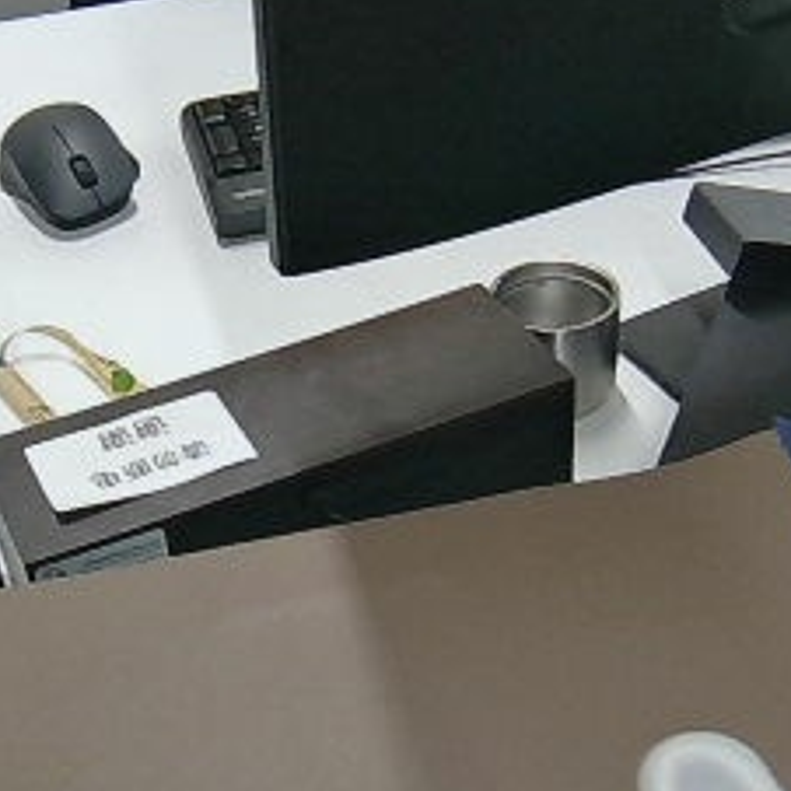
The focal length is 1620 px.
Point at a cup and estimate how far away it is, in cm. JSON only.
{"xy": [565, 299], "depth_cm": 71.2}
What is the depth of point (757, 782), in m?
0.239
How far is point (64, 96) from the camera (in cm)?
100.8
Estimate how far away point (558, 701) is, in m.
0.461
